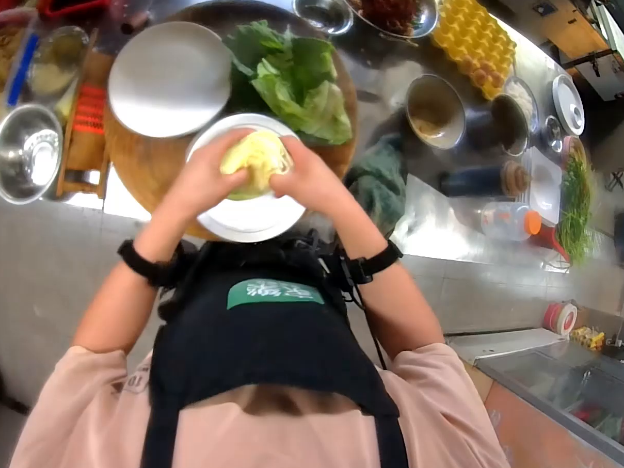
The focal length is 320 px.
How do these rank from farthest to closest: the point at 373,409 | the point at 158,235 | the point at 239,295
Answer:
the point at 239,295 > the point at 158,235 > the point at 373,409

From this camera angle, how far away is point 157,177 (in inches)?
19.44

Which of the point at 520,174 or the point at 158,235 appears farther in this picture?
the point at 520,174

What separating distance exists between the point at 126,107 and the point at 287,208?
333 millimetres

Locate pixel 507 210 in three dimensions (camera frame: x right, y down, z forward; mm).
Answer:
(511, -55, 707)

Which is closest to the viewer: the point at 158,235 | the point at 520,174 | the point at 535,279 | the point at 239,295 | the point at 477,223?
the point at 158,235

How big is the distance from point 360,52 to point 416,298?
1.987 feet

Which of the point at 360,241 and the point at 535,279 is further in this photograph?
the point at 535,279

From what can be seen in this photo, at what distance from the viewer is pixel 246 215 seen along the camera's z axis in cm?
49.0

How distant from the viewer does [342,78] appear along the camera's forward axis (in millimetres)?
564

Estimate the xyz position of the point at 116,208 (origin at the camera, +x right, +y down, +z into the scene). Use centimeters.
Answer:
(-40.8, -5.1, 57.3)

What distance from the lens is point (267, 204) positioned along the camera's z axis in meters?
0.51

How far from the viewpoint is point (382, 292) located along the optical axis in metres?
0.39

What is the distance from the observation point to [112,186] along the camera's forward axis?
23.19 inches

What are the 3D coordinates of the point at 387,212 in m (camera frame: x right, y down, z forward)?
(0.155, -0.044, 0.638)

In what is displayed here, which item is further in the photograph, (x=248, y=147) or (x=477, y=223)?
(x=477, y=223)

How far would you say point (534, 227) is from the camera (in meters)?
0.64

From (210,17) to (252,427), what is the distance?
65.4 centimetres

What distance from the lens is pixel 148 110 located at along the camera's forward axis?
1.468ft

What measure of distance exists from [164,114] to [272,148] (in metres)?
0.21

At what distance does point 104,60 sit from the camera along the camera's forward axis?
486 millimetres

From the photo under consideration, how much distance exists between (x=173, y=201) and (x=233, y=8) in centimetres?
43.5

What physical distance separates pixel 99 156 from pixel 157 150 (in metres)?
0.15
